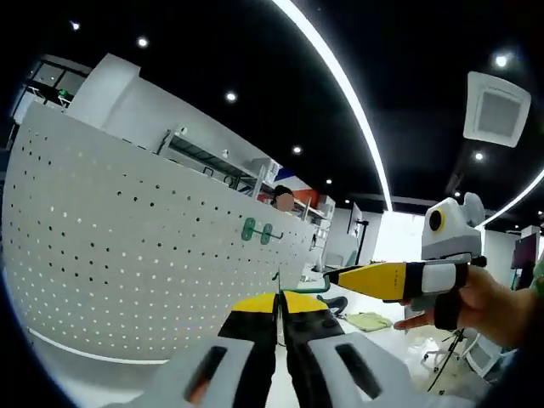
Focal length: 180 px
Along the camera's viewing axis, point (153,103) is 1817 millimeters out.
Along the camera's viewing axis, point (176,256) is 233 millimeters out.
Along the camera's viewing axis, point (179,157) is 2319 millimeters out.
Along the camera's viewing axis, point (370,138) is 2070 millimeters out.
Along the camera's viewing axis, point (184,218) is 240 millimeters out.
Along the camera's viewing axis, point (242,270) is 333 millimeters out.
